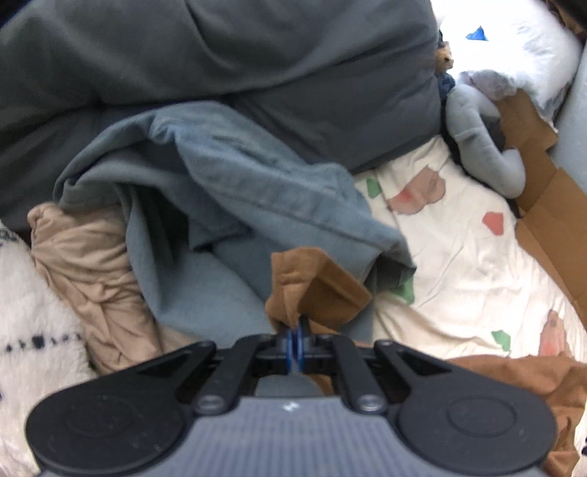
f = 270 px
What's the range from the camera to the spot at x=454, y=273 (cm)? Number only.
39.7
From this vantage point, how far off is the spot at x=91, y=168 (cm)? Number only.
21.8
Work out which of the spot at x=97, y=149 and the spot at x=116, y=300 is closer to the camera.
spot at x=97, y=149
Checking: how far is the spot at x=62, y=193 from my camera right now (cm)? Number only.
21.3
distance from camera to the spot at x=404, y=244 (cm)? Number only.
26.4
What's the camera depth reading for the spot at x=95, y=318 (cm)? Number only.
22.7
how far is it the spot at x=91, y=168 to the spot at x=454, y=273
Measure in cm. Number only.
53.6
